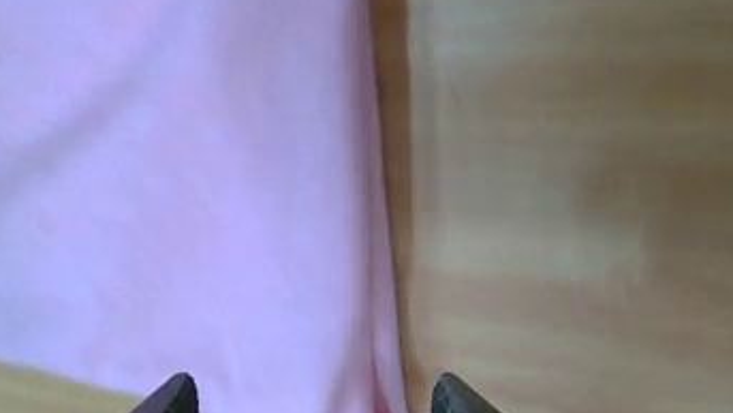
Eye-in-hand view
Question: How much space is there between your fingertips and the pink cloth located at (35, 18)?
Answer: 11.4 centimeters.

